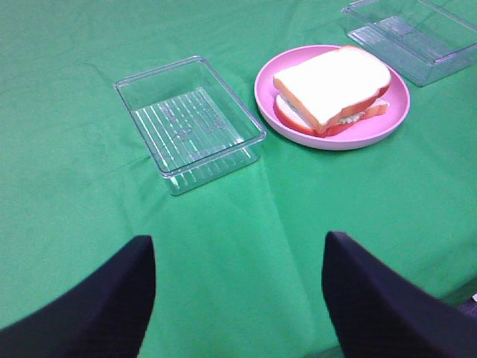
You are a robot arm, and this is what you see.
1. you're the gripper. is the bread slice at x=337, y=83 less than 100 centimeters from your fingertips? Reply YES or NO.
YES
